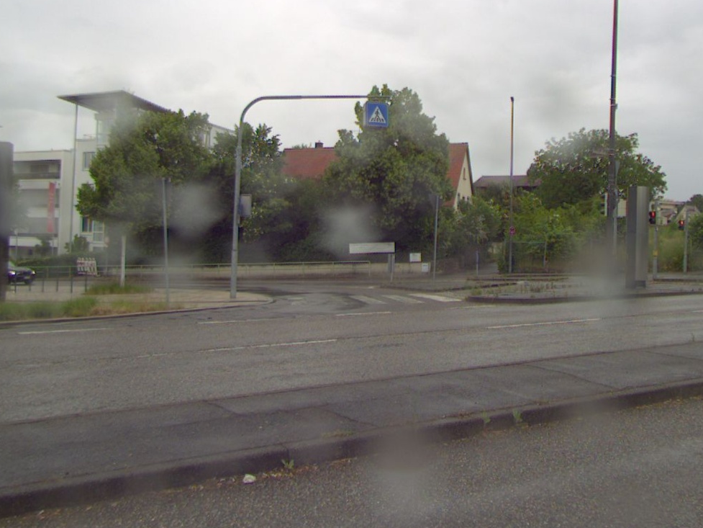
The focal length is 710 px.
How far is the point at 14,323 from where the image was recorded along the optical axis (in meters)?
11.5

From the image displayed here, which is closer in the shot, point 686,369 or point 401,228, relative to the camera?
point 686,369

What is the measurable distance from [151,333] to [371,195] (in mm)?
32866

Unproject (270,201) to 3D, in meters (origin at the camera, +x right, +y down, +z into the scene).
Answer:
(-5.46, -4.04, 47.05)

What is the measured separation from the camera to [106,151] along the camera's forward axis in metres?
27.0

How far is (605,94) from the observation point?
67.7 feet

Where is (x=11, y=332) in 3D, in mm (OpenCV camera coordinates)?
(-5081, 979, 10452)

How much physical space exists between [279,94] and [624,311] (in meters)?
13.4

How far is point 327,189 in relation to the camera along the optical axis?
50.2m

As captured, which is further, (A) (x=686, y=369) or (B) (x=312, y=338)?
(B) (x=312, y=338)

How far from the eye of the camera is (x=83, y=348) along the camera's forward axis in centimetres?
886

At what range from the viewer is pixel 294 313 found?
13.4 m

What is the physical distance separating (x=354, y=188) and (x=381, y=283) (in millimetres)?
15579

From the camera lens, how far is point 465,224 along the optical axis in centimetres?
5171

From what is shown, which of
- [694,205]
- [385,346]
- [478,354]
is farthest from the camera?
[694,205]

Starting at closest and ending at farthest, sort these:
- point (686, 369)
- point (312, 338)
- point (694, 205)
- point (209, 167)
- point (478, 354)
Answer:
point (686, 369), point (478, 354), point (312, 338), point (694, 205), point (209, 167)

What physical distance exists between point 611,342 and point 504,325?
6.99 feet

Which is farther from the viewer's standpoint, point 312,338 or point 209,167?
point 209,167

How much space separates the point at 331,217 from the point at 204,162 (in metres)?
9.29

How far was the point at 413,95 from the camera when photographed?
43050 mm

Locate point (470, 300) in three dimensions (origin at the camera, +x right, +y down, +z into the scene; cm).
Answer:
(271, 80, 1633)

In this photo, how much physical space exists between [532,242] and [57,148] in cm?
5473

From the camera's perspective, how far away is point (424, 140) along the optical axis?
4469 centimetres
